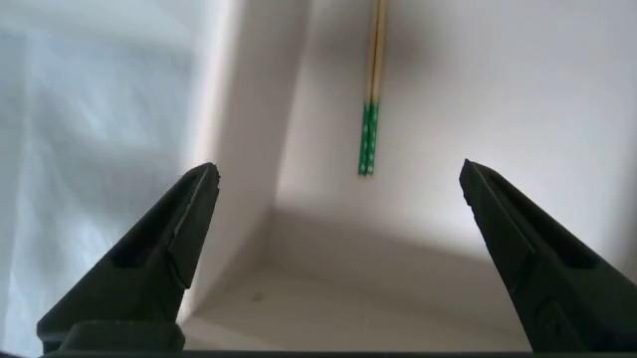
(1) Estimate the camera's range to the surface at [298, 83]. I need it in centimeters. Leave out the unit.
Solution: 31.3
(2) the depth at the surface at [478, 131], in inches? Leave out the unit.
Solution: 11.5
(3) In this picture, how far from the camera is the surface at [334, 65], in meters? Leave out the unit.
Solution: 0.309
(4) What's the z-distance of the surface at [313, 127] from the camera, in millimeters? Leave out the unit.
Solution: 322
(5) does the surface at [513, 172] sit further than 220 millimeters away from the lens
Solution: yes
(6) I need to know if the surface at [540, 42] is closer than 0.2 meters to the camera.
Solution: no
